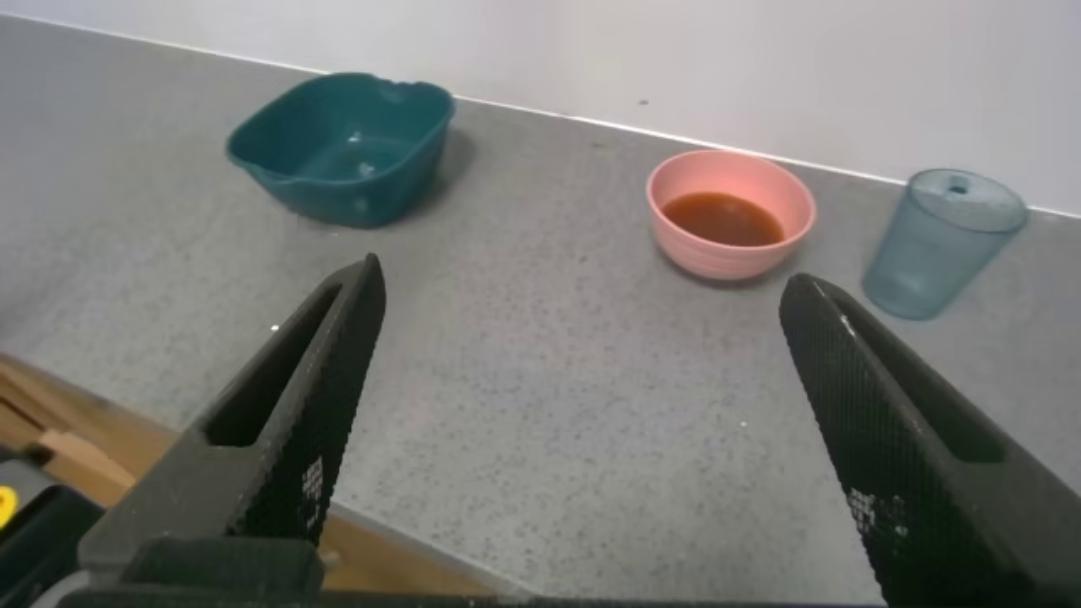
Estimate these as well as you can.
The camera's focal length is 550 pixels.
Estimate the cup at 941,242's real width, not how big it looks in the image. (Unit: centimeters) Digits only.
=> 8.1
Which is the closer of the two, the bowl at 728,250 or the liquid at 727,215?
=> bowl
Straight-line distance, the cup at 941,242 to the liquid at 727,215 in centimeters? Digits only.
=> 18.5
